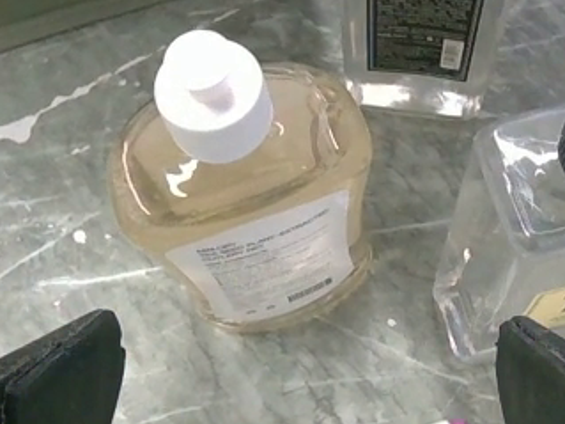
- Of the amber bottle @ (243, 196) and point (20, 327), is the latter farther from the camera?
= Yes.
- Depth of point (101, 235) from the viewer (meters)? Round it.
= 0.38
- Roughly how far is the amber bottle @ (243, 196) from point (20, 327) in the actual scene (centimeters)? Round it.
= 20
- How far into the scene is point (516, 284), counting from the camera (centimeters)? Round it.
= 21
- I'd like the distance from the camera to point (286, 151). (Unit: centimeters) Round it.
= 21
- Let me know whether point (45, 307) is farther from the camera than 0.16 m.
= Yes.
